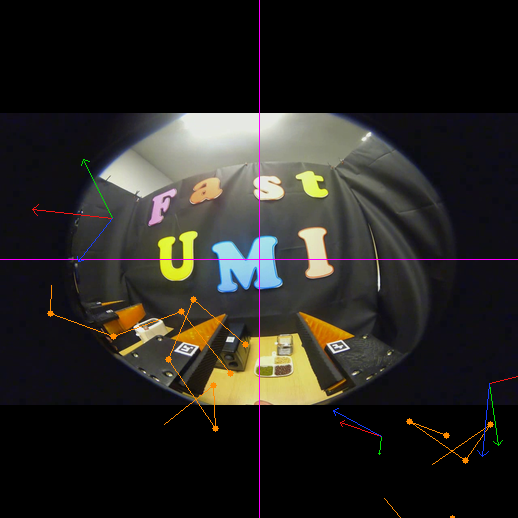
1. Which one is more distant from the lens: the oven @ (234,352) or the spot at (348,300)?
Ranking the oven @ (234,352) and the spot at (348,300) by depth, the farther comes out as the spot at (348,300).
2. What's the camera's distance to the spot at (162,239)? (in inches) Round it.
In this image, the depth of the spot at (162,239) is roughly 26 in.
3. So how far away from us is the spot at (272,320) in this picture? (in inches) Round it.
Seen from the camera, the spot at (272,320) lies at a depth of 25 in.
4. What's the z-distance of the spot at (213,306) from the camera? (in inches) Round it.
The camera depth at the spot at (213,306) is 26 in.
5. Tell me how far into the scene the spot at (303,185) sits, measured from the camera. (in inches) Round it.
The camera sees the spot at (303,185) at a depth of 27 in.
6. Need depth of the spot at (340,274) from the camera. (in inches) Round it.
Measured from the camera, the spot at (340,274) is 25 in away.
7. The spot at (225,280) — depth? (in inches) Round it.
In camera coordinates, the spot at (225,280) has a depth of 26 in.
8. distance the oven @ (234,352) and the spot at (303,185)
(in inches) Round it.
In the real scene, the oven @ (234,352) and the spot at (303,185) are separated by 42 in, point to point.
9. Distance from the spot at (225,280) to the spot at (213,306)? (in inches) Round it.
The segment joining the spot at (213,306) and the spot at (225,280) has a length of 7 in.
